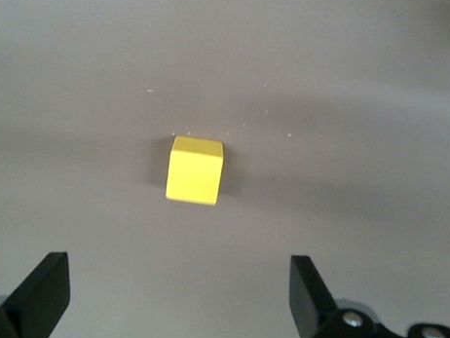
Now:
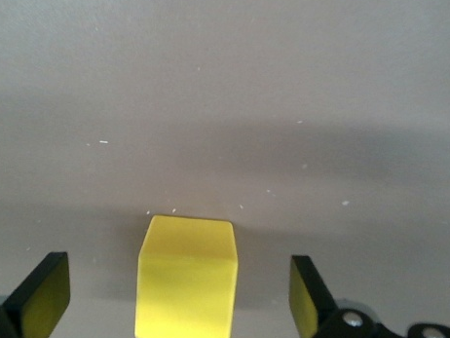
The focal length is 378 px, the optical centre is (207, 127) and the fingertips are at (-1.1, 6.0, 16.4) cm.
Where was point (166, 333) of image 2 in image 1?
[182, 195]
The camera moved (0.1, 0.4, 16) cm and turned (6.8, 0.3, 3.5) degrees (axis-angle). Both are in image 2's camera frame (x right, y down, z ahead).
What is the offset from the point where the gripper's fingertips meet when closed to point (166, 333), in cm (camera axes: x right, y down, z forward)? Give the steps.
In image 1: (182, 195)
Lens distortion: small
With the camera's turn undone = (182, 195) rotated by (-6.8, -0.3, -3.5) degrees = (185, 244)
Disparity in y = 244 − 333 = -89 px
Pixels from centre = 244 − 127 = 117 px
Depth = (focal length × move down − pixels from centre × move ahead) ÷ disparity = (378 × 0.4 − 117 × 16) ÷ (-89) = (151.2 − 1872) ÷ (-89) = -1720.8 ÷ (-89) = 19.3 cm
Right of the camera = (x − centre x) × depth ÷ focal length = (166 − 207) × 19.3 ÷ 378 = -2.1 cm
Down from the camera = (y − centre y) × depth ÷ focal length = (333 − 127) × 19.3 ÷ 378 = 10.5 cm
From the fingertips = (right, down, depth) − fingertips = (-2.1, 10.5, 19.3) − (-1.1, 6.0, 16.4) = (-1.0, 4.5, 2.9) cm
Would the fingertips close on that exact spot? no
